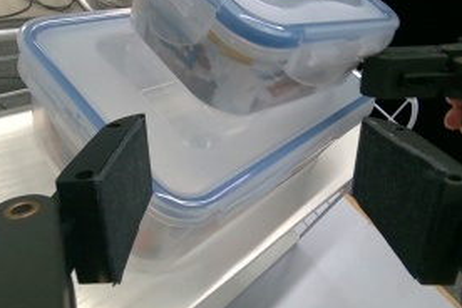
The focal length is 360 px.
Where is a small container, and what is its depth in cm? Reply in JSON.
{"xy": [256, 20], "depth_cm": 13.2}
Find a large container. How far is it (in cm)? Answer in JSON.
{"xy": [94, 74], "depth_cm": 16.3}
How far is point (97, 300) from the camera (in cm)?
16.0
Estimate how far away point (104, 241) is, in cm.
7.8
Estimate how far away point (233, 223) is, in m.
0.21
